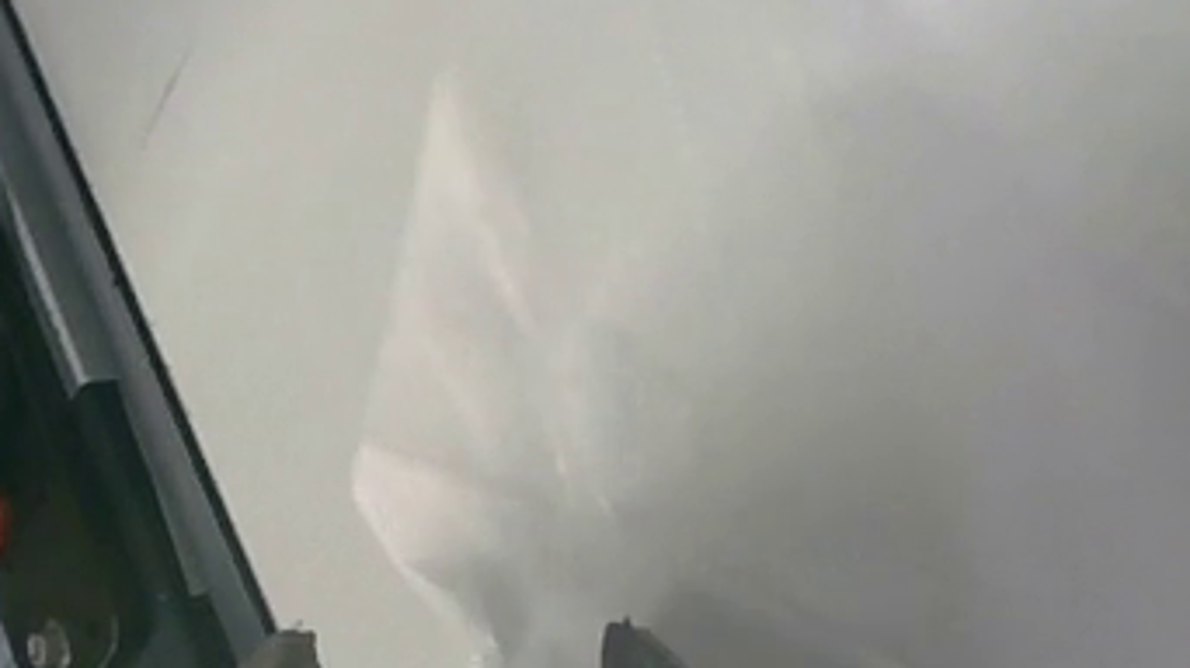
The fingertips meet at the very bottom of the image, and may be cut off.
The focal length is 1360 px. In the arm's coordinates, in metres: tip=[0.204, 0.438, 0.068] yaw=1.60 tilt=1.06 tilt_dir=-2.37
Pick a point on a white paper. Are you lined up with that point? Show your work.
White paper: pixel (993, 255)
Where the gripper would land if lowered straight down: (779, 580)
Offset right in the image ≈ 0.029 m
Offset up in the image ≈ 0.043 m
Image right, in the arm's axes = (cos(yaw), sin(yaw)) = (cos(1.60), sin(1.60)) = (-0.029, 1.000)
Image up, in the arm's axes = (-sin(yaw), cos(yaw)) = (-1.000, -0.029)
Move = offset right × image right + offset up × image up = 0.029 × (-0.029, 1.000) + 0.043 × (-1.000, -0.029) = (-0.044, 0.028) m
New position = tip + move = (0.204, 0.438) + (-0.044, 0.028) = (0.160, 0.466) m
Length of the move = √((-0.044)² + 0.028²) = 0.052 m
Lined up (within 0.02 m)? 0.052 ≥ 0.02, so no
